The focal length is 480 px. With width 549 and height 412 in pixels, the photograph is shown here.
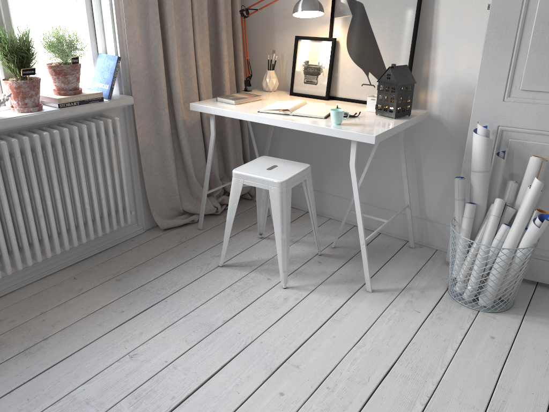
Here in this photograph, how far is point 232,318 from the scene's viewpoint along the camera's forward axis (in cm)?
210

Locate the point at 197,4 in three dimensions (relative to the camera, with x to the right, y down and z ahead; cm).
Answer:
(-43, -113, 268)

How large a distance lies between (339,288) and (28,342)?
4.55 feet

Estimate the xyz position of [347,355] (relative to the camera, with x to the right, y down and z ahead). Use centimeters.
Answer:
(29, 60, 189)

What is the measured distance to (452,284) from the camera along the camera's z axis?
2.36 metres

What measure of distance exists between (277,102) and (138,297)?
48.0 inches

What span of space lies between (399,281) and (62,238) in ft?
5.52

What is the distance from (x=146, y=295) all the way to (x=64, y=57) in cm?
117

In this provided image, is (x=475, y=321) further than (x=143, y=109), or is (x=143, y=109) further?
(x=143, y=109)

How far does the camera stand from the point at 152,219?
2.92m

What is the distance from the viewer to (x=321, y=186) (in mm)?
3059

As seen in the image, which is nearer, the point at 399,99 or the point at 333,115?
the point at 333,115

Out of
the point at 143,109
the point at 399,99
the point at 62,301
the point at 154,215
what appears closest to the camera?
the point at 62,301

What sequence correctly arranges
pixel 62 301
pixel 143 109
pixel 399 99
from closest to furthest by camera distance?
pixel 62 301, pixel 399 99, pixel 143 109

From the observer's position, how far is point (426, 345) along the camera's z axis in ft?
6.39

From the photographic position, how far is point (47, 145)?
2.14 m

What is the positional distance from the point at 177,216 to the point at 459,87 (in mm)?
1751

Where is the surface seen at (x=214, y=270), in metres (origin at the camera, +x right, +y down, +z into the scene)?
(-0.31, 0.34, 2.48)

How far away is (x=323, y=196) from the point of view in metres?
3.08

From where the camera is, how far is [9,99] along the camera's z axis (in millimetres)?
2155

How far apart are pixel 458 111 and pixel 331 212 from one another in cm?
102

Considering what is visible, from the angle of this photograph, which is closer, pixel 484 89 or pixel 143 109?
pixel 484 89

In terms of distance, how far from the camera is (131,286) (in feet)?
7.61
